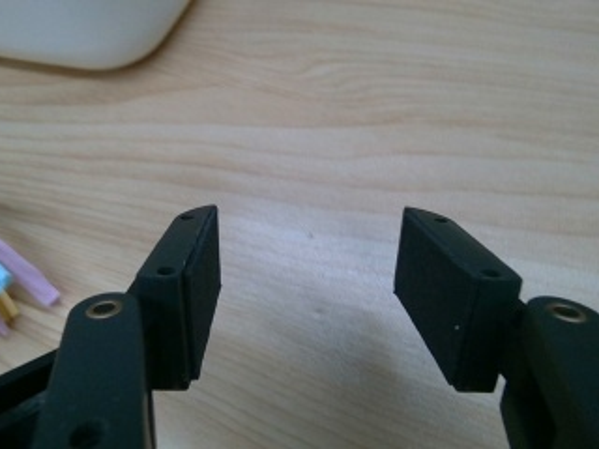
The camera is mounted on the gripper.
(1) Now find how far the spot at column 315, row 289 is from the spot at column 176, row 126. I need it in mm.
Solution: Somewhere around 91mm.
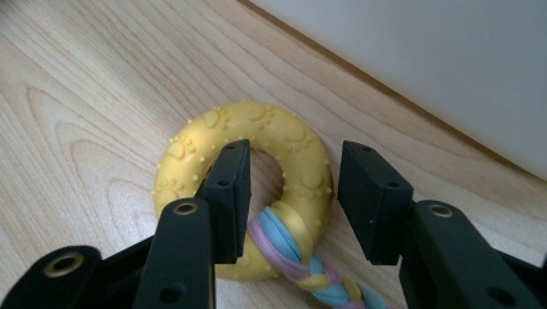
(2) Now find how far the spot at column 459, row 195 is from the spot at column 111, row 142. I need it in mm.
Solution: Somewhere around 156mm.
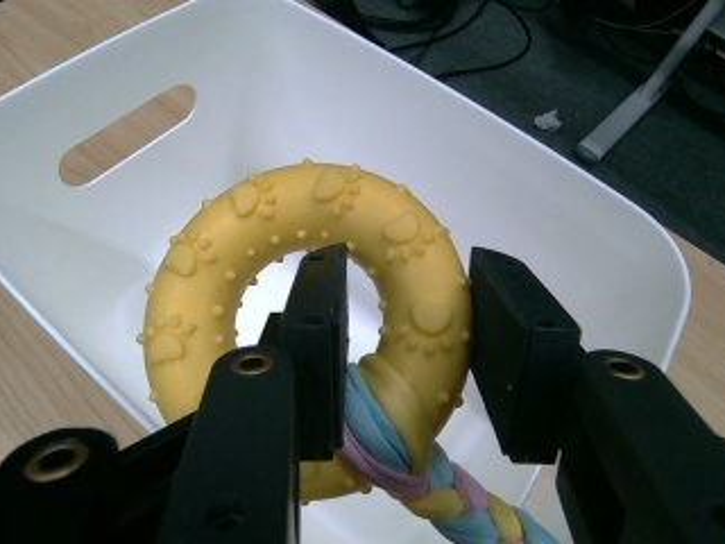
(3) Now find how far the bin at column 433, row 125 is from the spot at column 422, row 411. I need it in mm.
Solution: Somewhere around 181mm.
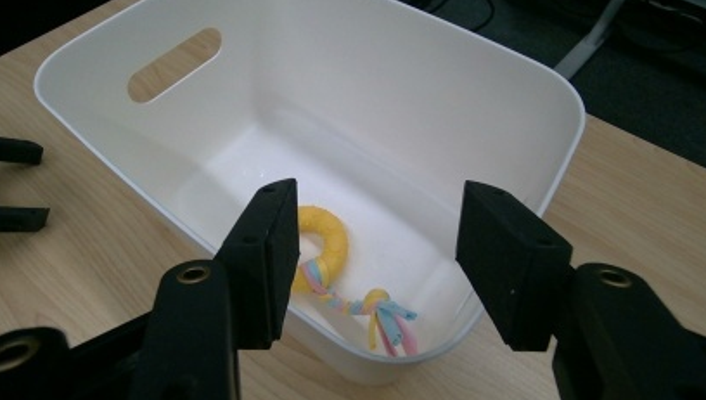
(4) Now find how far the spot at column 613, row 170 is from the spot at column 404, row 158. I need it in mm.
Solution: Somewhere around 198mm.
